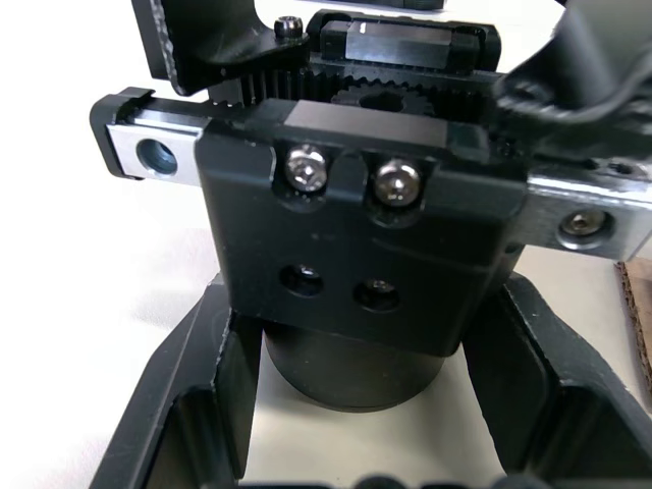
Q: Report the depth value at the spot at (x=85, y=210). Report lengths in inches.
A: 5.2 inches
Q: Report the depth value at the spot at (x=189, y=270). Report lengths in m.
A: 0.115 meters
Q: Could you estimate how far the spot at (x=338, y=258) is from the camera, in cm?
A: 5.3 centimeters
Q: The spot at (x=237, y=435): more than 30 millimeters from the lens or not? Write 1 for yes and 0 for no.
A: 1
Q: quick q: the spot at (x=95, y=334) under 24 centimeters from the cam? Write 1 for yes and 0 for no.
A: 1
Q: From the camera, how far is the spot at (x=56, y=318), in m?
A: 0.102 meters
